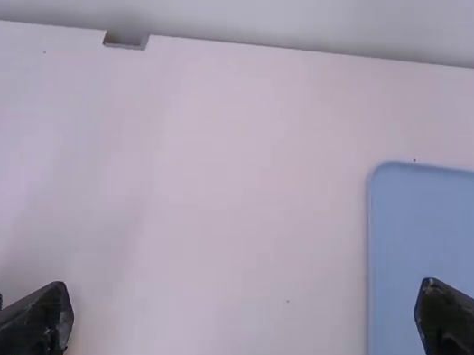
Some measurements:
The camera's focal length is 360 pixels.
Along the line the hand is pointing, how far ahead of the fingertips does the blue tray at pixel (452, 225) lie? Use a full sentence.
The blue tray at pixel (452, 225) lies ahead of the gripper tips, along the gripper axis, by 0.27 m.
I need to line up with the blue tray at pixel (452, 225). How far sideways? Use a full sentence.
Relative to the jaws, the side-to-side position of the blue tray at pixel (452, 225) is 0.24 m to the right.
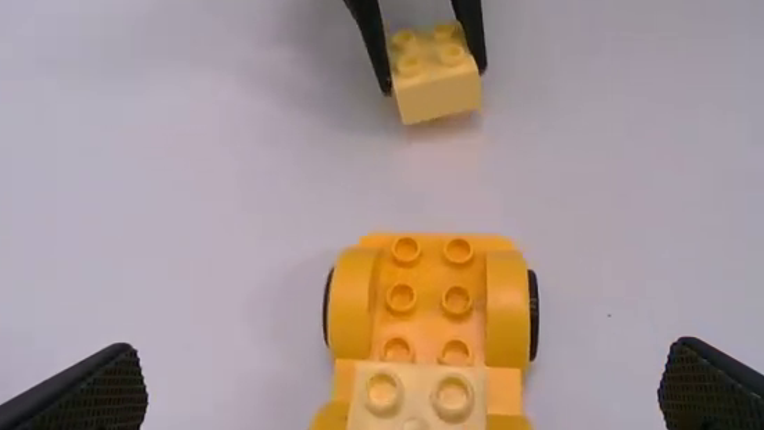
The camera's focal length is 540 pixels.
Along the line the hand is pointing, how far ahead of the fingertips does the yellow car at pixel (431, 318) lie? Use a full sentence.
The yellow car at pixel (431, 318) lies ahead of the gripper tips, along the gripper axis, by 0.05 m.
